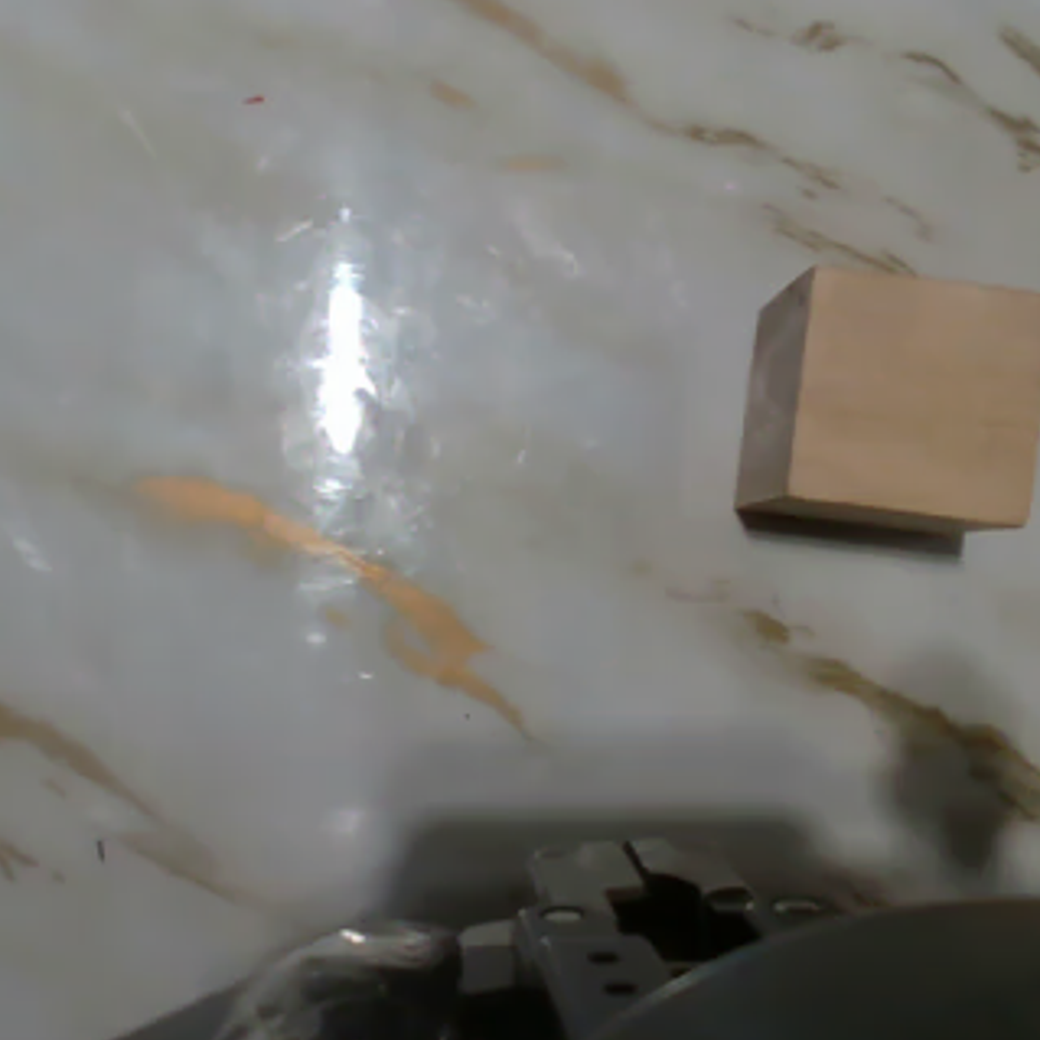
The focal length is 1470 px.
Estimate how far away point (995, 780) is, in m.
0.36
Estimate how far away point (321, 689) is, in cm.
36.0
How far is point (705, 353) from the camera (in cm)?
36.2
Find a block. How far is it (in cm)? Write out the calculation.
Location: (898, 360)
Endpoints: (881, 524), (910, 278)
Size in pixels = sqrt((910 - 881)^2 + (524 - 278)^2) = 248 px
True size: about 5.2 cm
Depth = focal length * true size / size in pixels = 1470 * 5.2 / 248 = 30.8 cm
